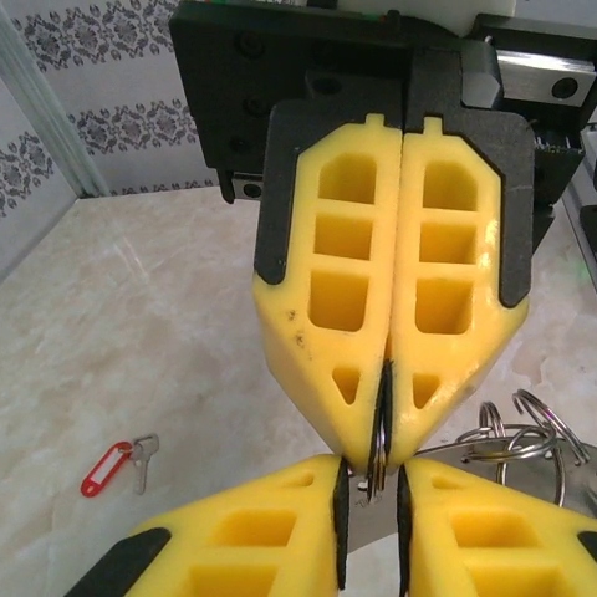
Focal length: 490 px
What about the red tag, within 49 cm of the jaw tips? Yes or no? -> Yes
